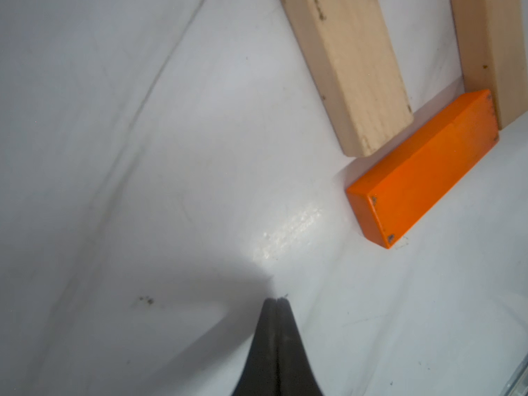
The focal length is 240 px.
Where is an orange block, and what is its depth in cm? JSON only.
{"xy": [395, 193], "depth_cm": 10.1}
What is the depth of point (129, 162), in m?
0.074
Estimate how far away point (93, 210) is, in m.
0.072
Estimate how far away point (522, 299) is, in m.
0.185
